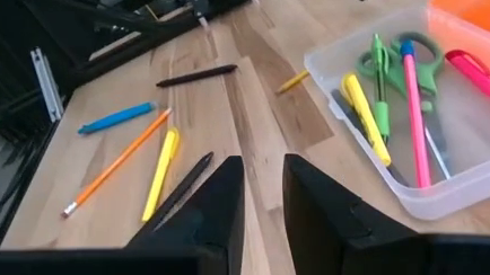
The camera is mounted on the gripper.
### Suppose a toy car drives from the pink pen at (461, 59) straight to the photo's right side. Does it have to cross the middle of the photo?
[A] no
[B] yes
A

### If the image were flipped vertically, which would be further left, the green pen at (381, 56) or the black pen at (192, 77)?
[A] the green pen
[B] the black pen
B

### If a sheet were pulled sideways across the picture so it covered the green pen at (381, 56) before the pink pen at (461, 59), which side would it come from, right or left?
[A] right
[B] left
B

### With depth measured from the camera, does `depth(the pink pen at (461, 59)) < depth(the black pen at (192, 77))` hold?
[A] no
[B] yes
B

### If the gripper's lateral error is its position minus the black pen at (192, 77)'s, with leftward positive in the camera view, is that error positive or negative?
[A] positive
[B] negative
B

